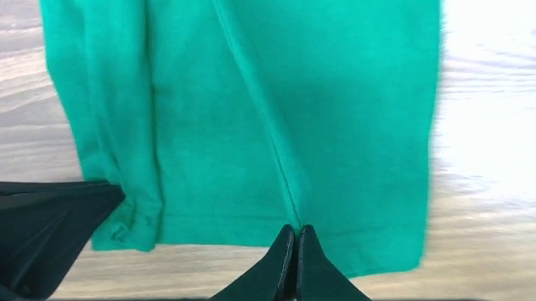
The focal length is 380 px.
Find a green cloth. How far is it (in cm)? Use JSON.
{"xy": [249, 87], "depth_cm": 21.4}
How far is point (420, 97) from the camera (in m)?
0.201
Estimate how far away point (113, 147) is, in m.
0.233
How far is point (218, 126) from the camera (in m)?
0.227
